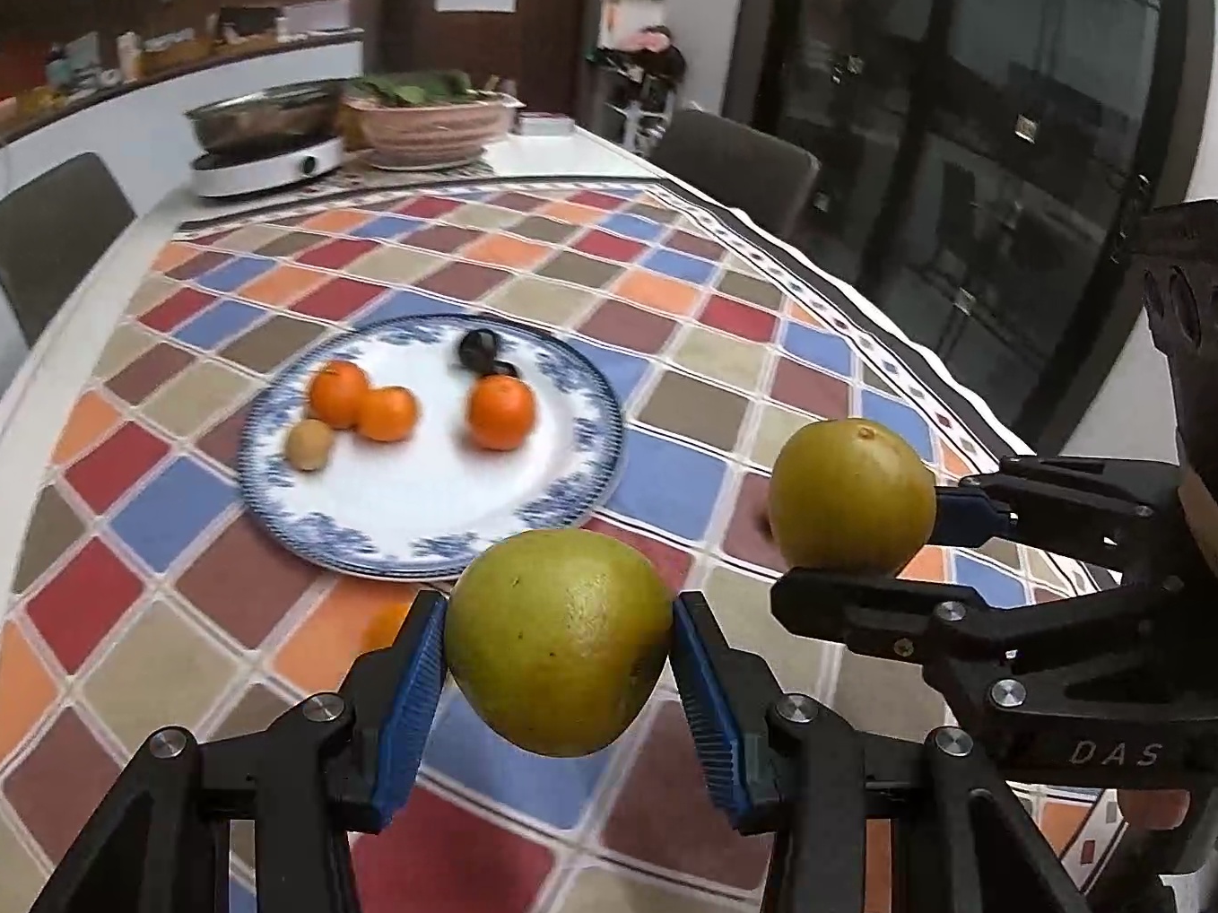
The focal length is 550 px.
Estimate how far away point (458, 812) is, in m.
0.171
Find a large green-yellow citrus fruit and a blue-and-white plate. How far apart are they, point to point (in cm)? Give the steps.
Large green-yellow citrus fruit: pixel (557, 621), depth ≈ 9.8 cm
Blue-and-white plate: pixel (413, 508), depth ≈ 26.9 cm
Gap in the image plane ≈ 7.3 cm
Depth gap = 26.9 - 9.8 = 17.1 cm
Total distance = √(gap in the image plane² + depth gap²) = √(7.3² + 17.1²) = 18.6 cm
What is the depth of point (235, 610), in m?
0.218
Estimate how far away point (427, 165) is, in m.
0.713
